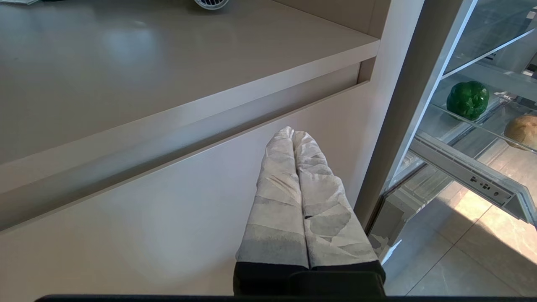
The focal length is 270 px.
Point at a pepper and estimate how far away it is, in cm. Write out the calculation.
Position in the image: (467, 100)
Opposite edges: (461, 116), (476, 81)
Size in the image = sqrt((476 - 461)**2 + (116 - 81)**2) = 38 px
Actual size ~ 8.4 cm
Depth = focal length * actual size / size in the image = 270 * 8.4 / 38 = 59.7 cm
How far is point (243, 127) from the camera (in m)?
0.247
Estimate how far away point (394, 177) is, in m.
0.536
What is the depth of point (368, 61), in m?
0.304
